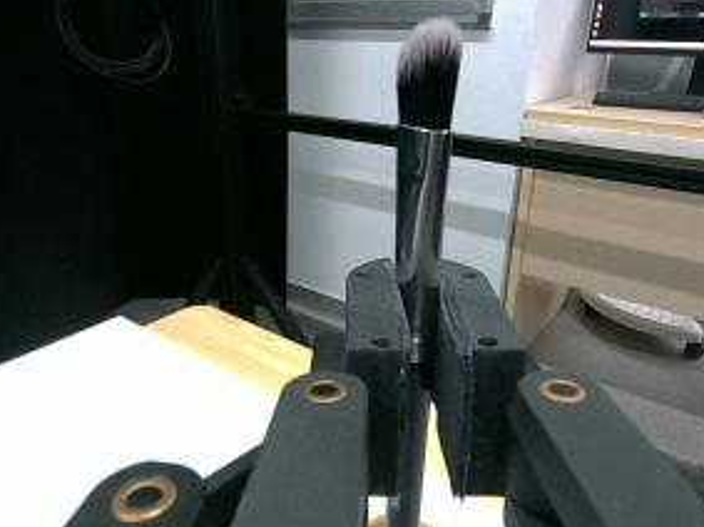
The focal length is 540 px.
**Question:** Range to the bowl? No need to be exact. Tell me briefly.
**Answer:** This image doesn't seem to have a bowl in it.

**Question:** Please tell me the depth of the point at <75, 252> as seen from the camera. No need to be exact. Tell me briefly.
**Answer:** The camera sees the point at <75, 252> at a depth of 1.4m.

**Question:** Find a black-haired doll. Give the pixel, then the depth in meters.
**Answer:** The camera can't see the black-haired doll from here.

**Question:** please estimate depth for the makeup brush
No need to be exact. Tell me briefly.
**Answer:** From the viewpoint of this photo, the makeup brush is 0.1m away.

